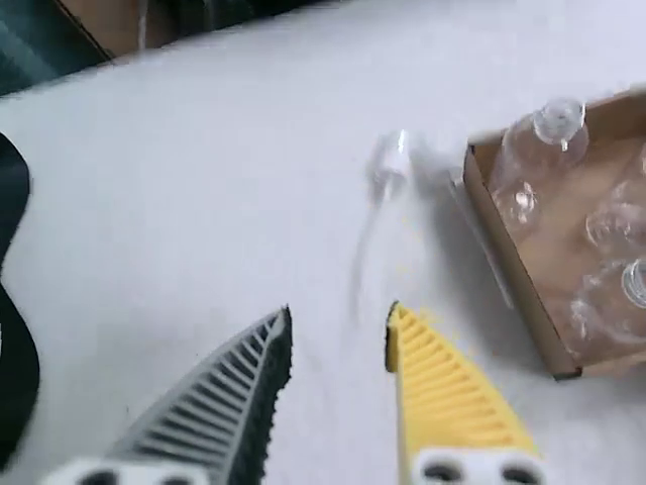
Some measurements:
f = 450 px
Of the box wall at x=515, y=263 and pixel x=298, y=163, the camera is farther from pixel x=298, y=163.
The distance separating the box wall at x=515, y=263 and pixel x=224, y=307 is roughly 21.3 centimetres.
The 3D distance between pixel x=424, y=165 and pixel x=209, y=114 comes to 22.3 centimetres.
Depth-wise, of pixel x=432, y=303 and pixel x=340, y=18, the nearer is pixel x=432, y=303.
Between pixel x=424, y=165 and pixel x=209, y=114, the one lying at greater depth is pixel x=209, y=114.
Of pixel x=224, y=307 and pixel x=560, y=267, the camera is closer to pixel x=560, y=267.
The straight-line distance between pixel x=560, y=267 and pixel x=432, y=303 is 8.8 centimetres.
